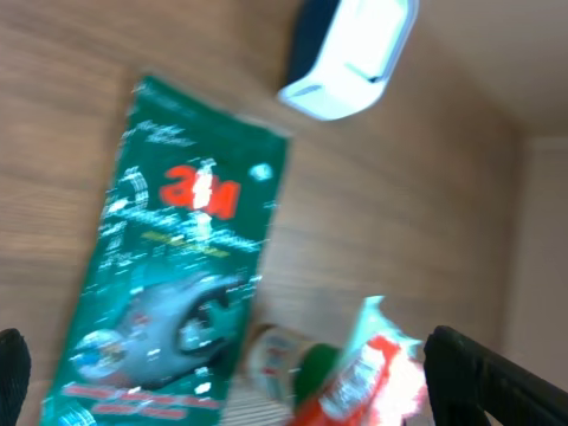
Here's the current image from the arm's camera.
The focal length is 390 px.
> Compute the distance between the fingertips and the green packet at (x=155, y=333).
203 millimeters.
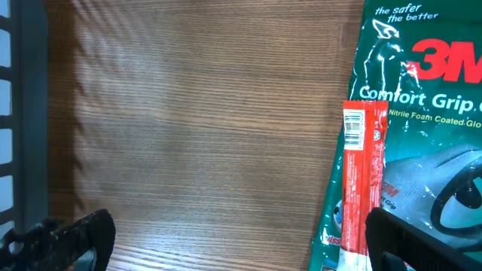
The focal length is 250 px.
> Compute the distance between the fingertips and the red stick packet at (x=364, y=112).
146 millimeters.
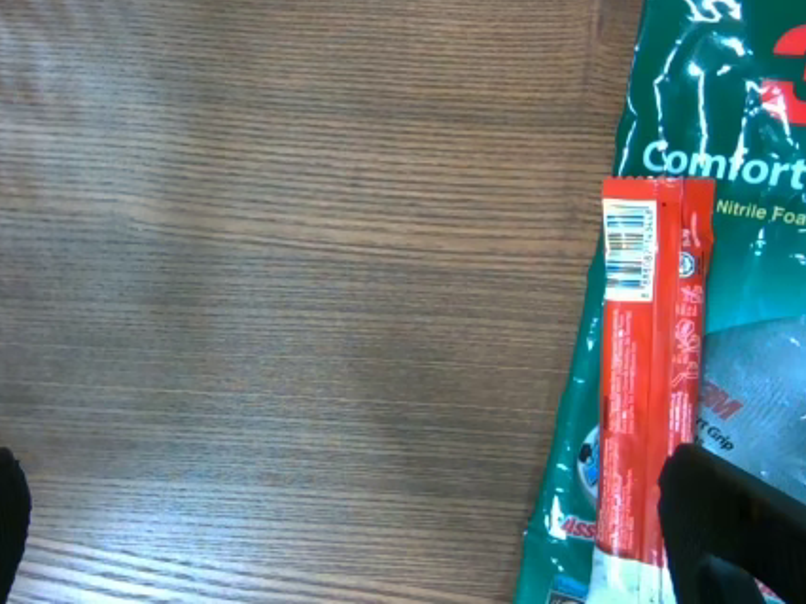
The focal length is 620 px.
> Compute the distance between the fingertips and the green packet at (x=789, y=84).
181 millimeters.
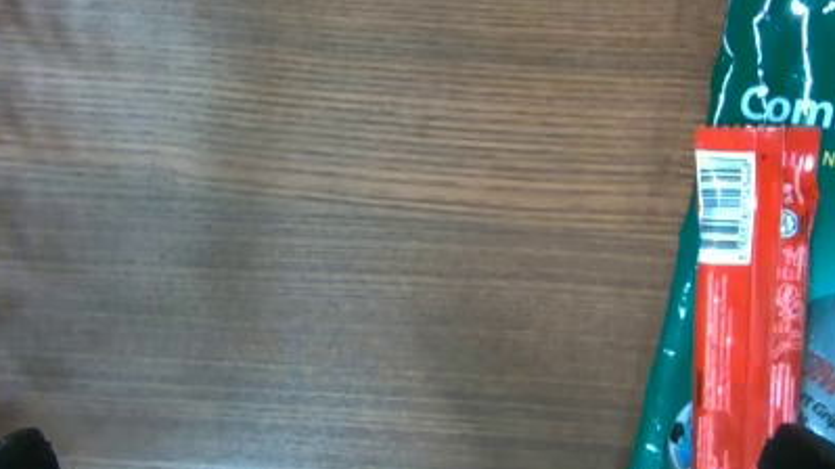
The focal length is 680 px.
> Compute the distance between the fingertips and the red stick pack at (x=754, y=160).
146 millimeters.
